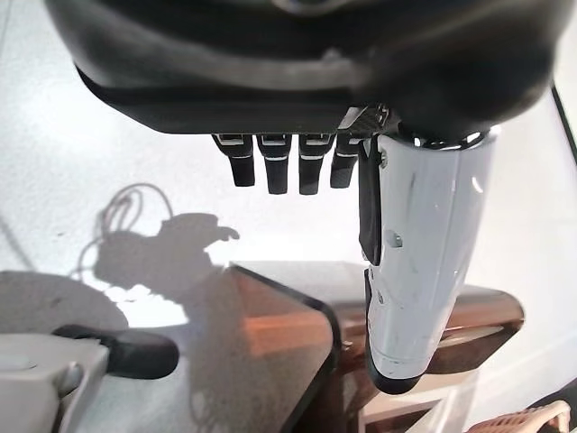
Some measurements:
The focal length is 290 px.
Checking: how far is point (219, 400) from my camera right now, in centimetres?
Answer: I'd say 51.9 centimetres.
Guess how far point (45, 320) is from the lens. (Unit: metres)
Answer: Roughly 0.438 metres.
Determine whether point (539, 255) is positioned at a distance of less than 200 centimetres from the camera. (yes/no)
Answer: yes
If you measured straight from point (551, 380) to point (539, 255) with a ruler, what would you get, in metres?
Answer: The distance is about 0.435 metres.
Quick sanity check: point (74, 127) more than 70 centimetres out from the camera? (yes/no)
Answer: no
